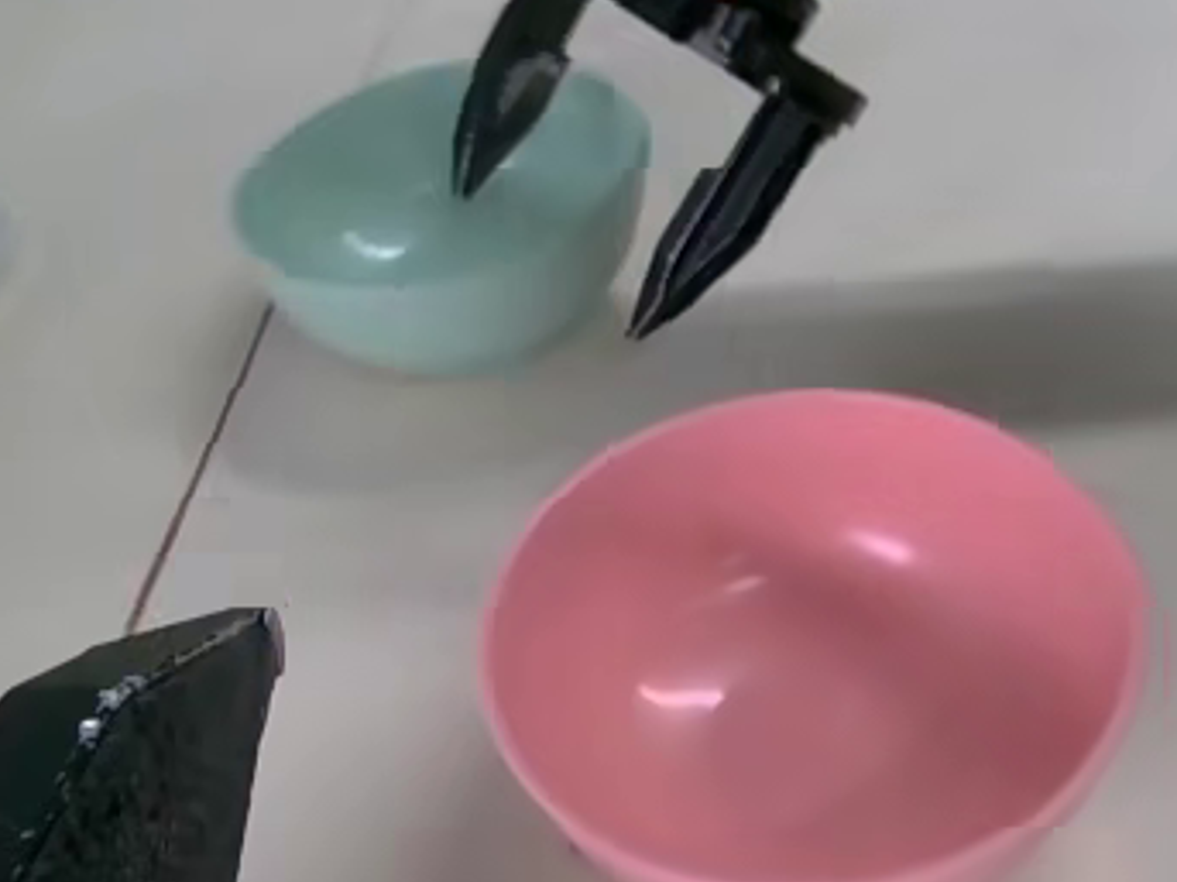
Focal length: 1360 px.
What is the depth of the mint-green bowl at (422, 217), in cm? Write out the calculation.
Physical size ≈ 12.1 cm
Opposite edges: (235, 217), (636, 217)
Size in pixels = 636 − 235 = 401 px
Distance = focal length × physical size / size in pixels = 1360 × 12.1 / 401 = 41.0 cm
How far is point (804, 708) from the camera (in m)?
0.296
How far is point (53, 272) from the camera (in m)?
0.476
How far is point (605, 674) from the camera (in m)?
0.297
